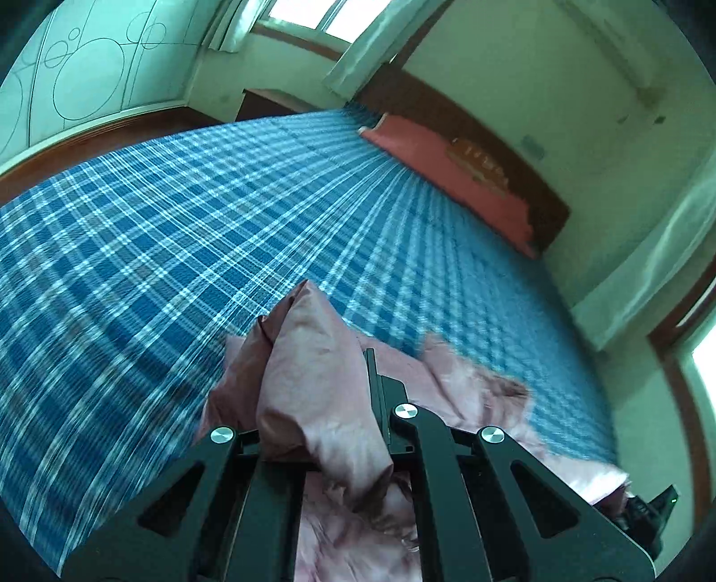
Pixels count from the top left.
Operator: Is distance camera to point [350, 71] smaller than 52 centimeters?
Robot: No
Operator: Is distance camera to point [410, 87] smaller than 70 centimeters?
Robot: No
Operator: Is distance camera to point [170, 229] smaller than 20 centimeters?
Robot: No
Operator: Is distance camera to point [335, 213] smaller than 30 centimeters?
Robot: No
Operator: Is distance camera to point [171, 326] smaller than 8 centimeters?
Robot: No
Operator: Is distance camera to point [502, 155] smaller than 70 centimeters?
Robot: No
